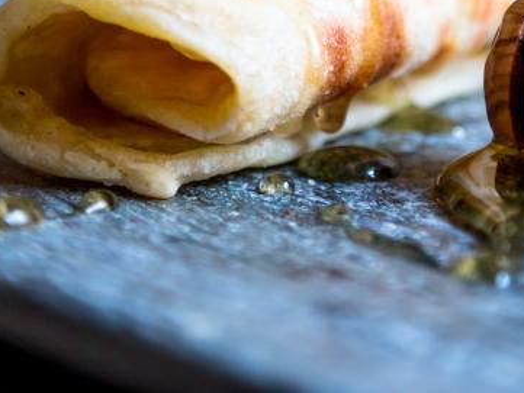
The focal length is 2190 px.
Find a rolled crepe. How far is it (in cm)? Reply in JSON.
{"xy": [279, 18], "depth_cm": 29.3}
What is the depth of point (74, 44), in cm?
30.4
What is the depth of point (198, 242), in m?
0.27
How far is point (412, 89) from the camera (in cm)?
33.4
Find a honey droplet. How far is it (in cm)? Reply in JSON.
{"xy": [349, 164], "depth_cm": 30.5}
